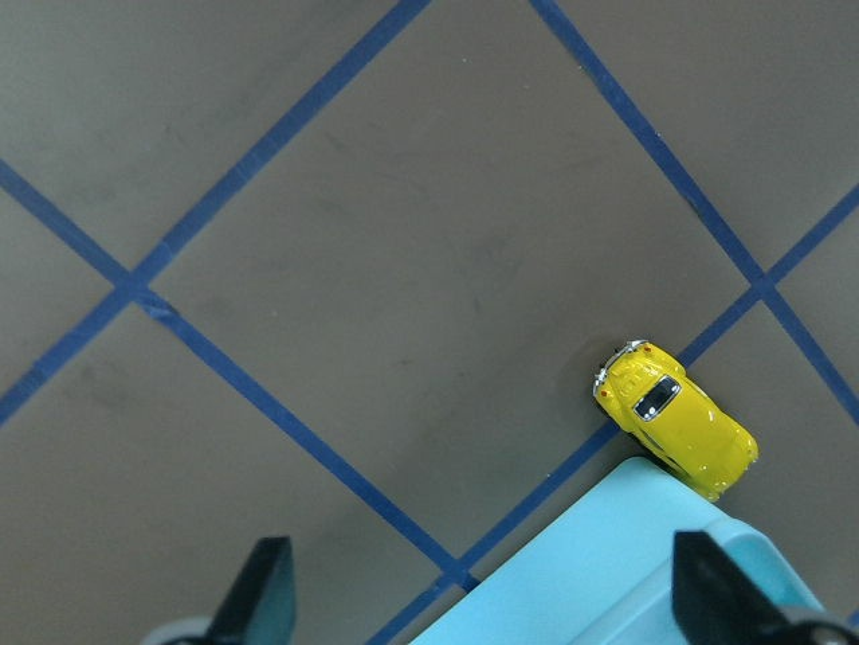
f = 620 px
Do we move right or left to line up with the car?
Right.
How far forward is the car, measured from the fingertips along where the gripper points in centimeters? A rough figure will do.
Approximately 17 cm.
